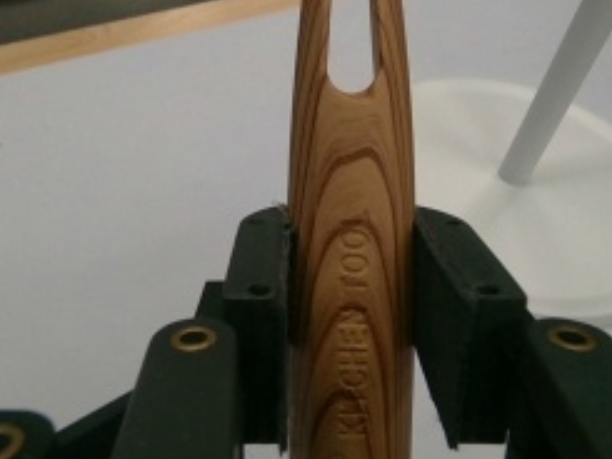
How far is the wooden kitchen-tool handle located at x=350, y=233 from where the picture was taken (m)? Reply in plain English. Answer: It's about 0.093 m away.
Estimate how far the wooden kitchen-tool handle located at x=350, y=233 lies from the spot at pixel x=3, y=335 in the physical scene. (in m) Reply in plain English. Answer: Estimated: 0.218 m.
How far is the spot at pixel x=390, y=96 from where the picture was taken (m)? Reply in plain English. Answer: It's 0.095 m away.
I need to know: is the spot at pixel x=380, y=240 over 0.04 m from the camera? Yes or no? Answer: yes
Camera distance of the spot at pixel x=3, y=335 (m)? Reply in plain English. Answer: Roughly 0.246 m.
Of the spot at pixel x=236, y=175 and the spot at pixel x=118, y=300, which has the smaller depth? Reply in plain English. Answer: The spot at pixel x=118, y=300 is closer to the camera.
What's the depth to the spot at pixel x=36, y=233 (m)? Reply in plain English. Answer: Around 0.287 m.
